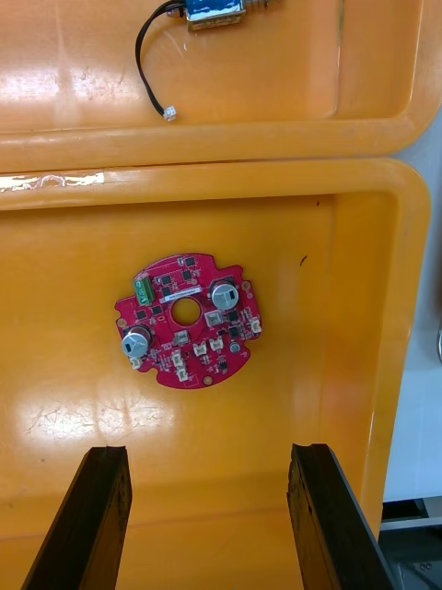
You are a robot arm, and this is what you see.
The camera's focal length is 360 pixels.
d(the spot at (151, 183), the spot at (246, 29)) (millimetres): 112
distance camera to the spot at (246, 29) (millimetres): 194
3D dist the spot at (335, 434) to the spot at (218, 313) (millimetres): 126
sensor-to-spot at (218, 313) distance (millimetres): 235
the spot at (301, 384) depth estimate (millimetres): 271
